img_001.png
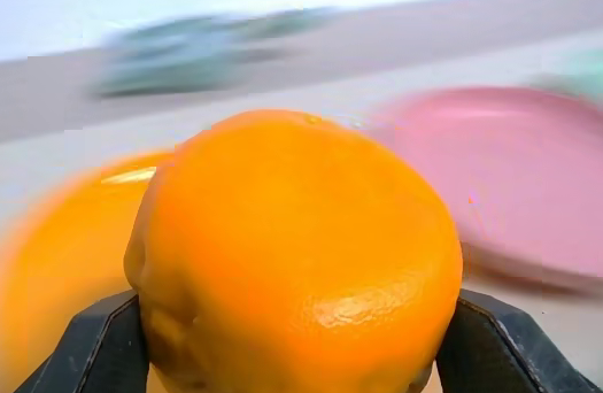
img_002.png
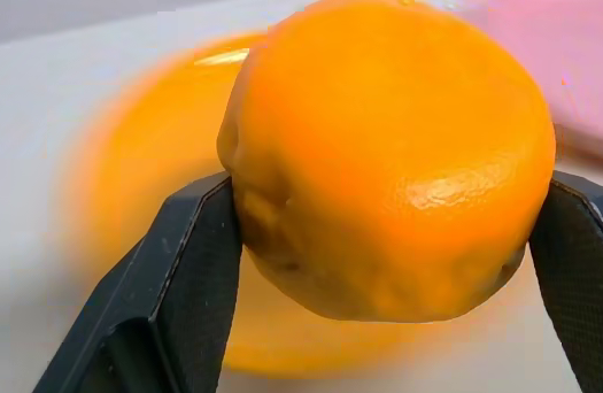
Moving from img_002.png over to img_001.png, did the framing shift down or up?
up
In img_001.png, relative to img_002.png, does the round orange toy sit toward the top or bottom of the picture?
bottom
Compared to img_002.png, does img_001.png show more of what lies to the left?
no
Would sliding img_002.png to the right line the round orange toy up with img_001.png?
no
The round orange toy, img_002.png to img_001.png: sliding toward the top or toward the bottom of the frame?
toward the bottom
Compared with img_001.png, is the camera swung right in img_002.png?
no
